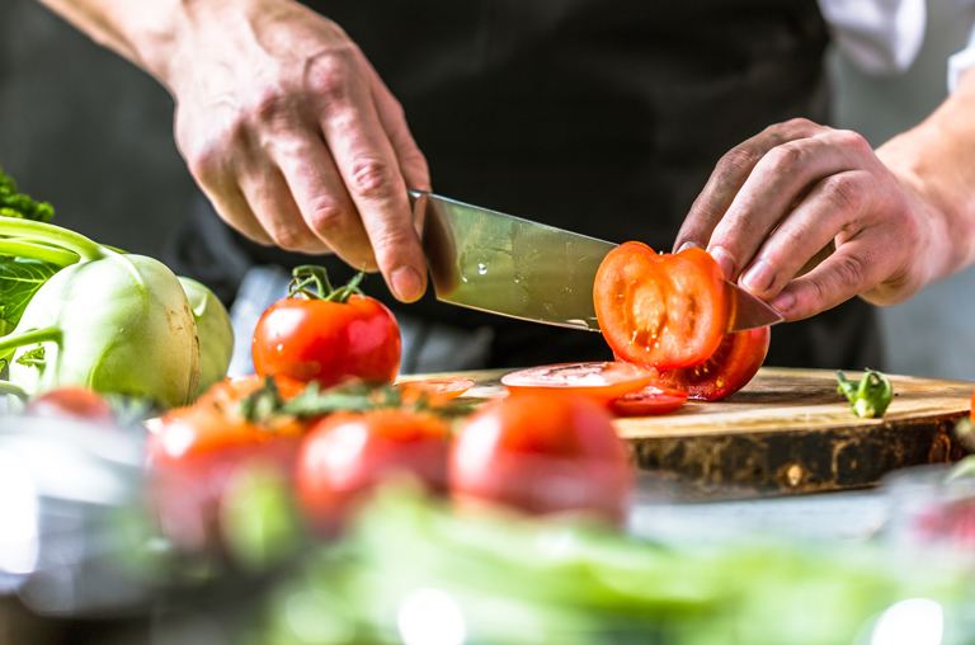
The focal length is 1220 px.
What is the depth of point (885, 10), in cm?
89.1
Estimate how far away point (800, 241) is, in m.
0.611
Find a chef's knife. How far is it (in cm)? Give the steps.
Position in the image: (527, 267)
Opposite edges: (423, 239), (781, 320)
Span in the image = sqrt((781 - 423)^2 + (320 - 239)^2) = 367 px
Real span ≈ 20.5 cm
Distance from the camera = focal length * real span / span in the image = 1220 * 20.5 / 367 = 68.1 cm
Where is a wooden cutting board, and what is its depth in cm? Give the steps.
Position in the image: (785, 433)
Opposite edges: (404, 377), (968, 413)
Span in the image = sqrt((968 - 404)^2 + (413 - 377)^2) = 565 px
Real span ≈ 25.1 cm
Distance from the camera = focal length * real span / span in the image = 1220 * 25.1 / 565 = 54.2 cm
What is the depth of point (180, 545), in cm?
34.4
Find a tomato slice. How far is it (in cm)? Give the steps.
Position in the image: (580, 380)
Opposite edges: (502, 380), (653, 379)
Span in the image = sqrt((653 - 502)^2 + (380 - 379)^2) = 151 px
Real span ≈ 7.4 cm
Distance from the camera = focal length * real span / span in the image = 1220 * 7.4 / 151 = 59.8 cm
